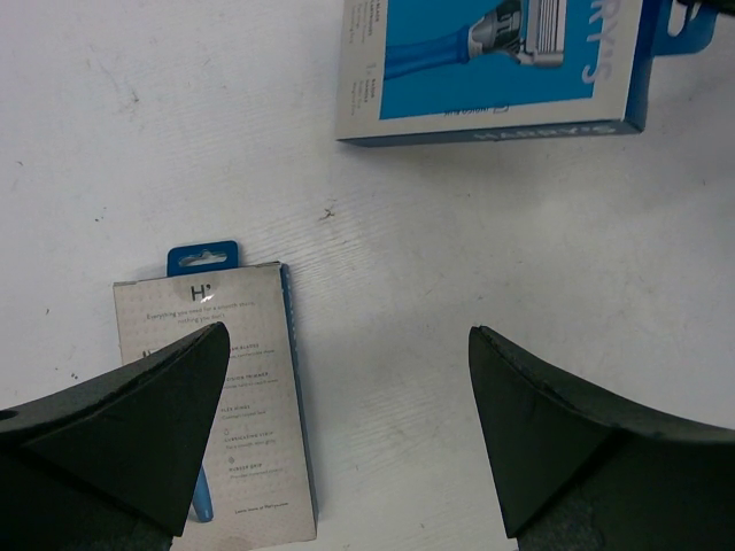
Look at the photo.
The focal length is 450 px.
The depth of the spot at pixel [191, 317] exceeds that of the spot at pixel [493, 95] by 6 centimetres.
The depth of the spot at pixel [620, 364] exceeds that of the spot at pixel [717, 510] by 30 centimetres.
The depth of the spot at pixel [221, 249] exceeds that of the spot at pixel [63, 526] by 25 centimetres.
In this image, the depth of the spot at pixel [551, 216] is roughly 35 centimetres.
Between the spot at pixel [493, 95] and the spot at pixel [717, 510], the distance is 22 centimetres.
